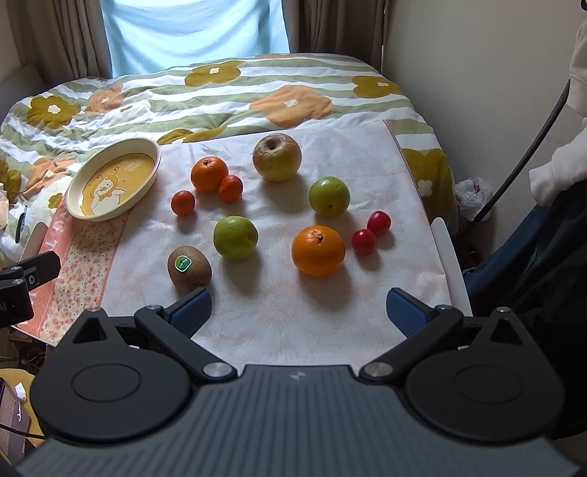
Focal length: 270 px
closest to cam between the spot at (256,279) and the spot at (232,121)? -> The spot at (256,279)
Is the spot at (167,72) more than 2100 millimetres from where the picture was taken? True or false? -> False
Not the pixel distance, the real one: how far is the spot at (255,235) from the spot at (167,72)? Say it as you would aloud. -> One thousand two hundred thirty-five millimetres
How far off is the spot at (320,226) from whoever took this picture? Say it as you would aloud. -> Three hundred twelve millimetres
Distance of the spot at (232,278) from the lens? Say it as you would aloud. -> Three hundred twenty millimetres
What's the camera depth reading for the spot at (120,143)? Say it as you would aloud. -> Four hundred forty-two millimetres
